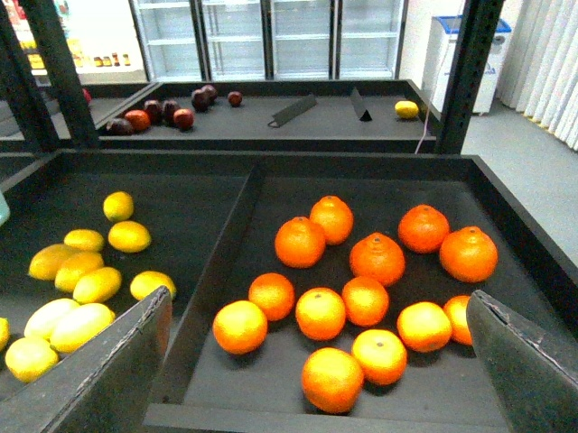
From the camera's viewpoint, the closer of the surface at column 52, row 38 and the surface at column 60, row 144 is the surface at column 52, row 38.
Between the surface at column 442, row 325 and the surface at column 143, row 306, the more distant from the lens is the surface at column 442, row 325.
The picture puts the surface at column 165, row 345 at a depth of 0.095 meters.
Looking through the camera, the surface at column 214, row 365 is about 0.528 meters away.
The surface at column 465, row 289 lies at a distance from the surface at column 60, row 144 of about 1.210 meters.
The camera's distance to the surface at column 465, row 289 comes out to 0.644 meters.
